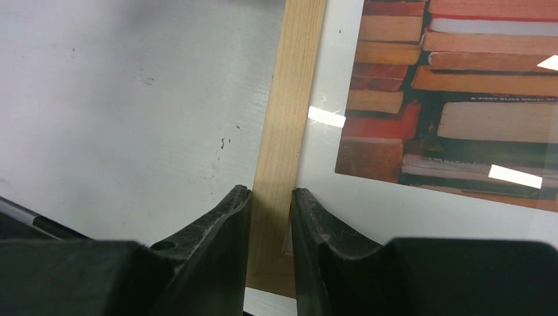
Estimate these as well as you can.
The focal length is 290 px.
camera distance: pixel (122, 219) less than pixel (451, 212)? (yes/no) No.
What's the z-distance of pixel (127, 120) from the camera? 23.1 centimeters.
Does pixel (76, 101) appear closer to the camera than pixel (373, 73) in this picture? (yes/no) No.
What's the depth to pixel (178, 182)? 21.6 centimeters.
